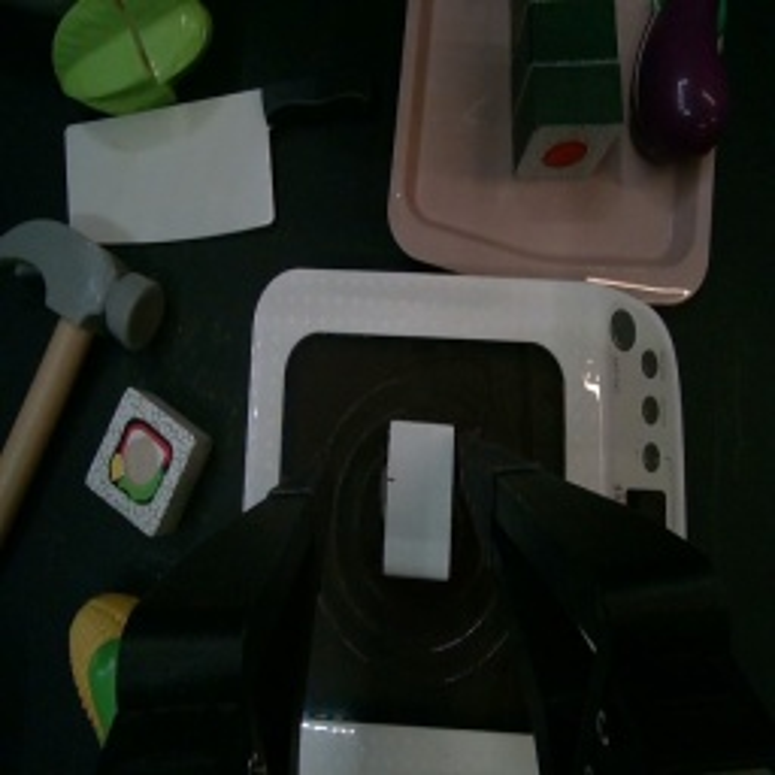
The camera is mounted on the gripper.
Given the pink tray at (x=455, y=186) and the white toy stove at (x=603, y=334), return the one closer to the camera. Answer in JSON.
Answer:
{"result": "white toy stove"}
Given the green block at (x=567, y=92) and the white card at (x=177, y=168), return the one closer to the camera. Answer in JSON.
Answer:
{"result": "green block"}
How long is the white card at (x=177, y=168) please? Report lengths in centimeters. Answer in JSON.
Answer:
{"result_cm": 10.3}
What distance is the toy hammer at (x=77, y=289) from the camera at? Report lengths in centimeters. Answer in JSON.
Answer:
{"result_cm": 20.5}
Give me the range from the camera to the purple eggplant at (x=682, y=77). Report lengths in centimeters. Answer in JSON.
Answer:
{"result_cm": 20.2}
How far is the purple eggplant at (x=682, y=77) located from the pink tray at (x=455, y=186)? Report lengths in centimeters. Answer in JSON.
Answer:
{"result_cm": 10.2}
